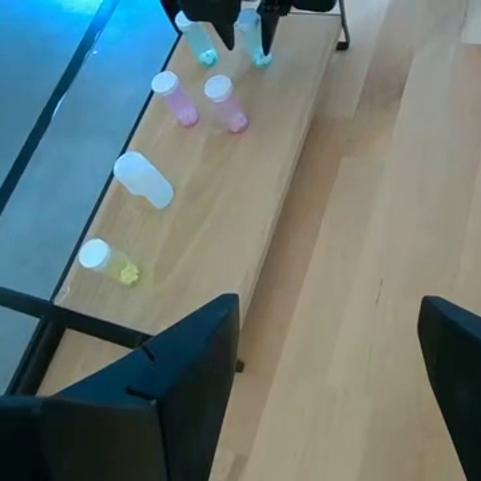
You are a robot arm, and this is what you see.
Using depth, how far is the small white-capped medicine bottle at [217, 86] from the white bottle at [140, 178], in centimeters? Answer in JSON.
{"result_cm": 11.2}
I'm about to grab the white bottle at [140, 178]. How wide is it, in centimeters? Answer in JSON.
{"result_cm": 3.1}
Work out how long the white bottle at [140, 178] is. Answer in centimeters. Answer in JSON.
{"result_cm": 6.7}
